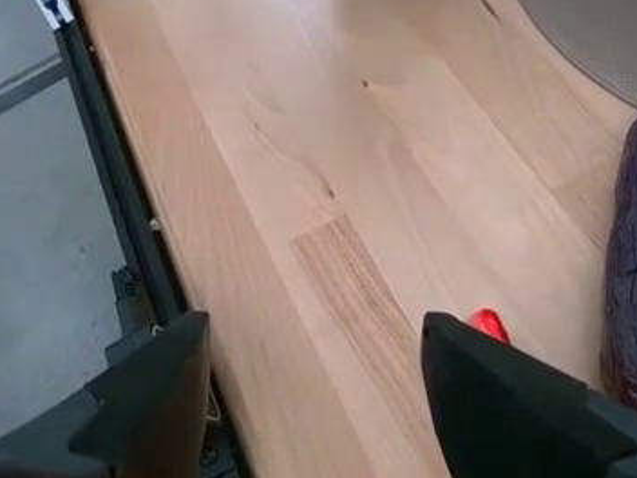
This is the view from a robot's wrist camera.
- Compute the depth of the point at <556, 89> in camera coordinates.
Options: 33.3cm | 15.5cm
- 33.3cm
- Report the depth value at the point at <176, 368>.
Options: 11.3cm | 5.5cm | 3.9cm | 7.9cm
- 7.9cm
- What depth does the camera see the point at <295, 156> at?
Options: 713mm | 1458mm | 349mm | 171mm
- 349mm
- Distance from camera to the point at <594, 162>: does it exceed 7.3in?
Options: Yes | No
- Yes
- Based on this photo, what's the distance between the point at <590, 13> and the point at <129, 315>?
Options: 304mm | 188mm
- 304mm
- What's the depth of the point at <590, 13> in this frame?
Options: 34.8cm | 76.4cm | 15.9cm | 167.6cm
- 34.8cm
